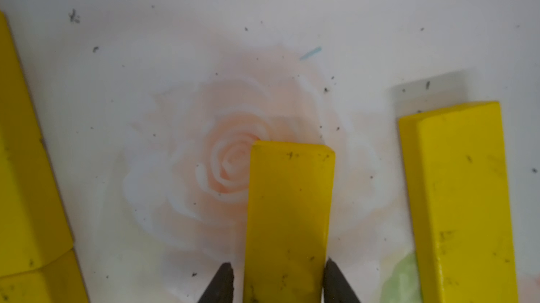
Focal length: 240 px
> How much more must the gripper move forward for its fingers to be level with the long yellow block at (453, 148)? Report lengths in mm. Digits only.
14
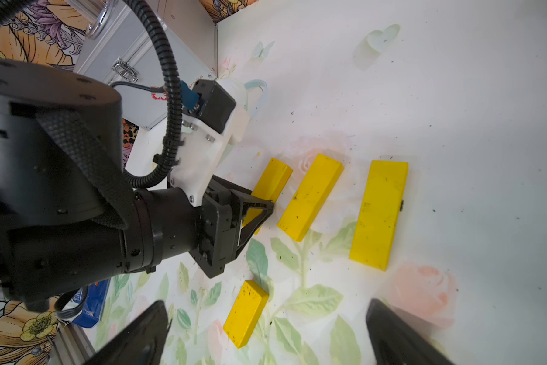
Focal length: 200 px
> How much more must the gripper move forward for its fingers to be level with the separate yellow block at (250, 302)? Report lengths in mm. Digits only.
91
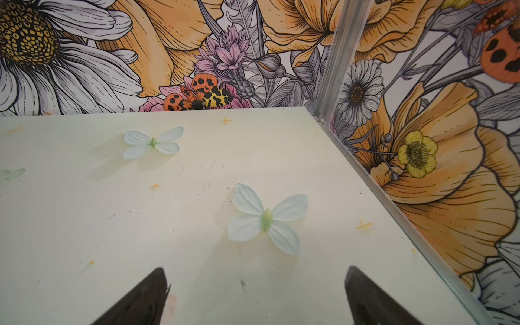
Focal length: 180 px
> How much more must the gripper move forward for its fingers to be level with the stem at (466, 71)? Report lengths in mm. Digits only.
177
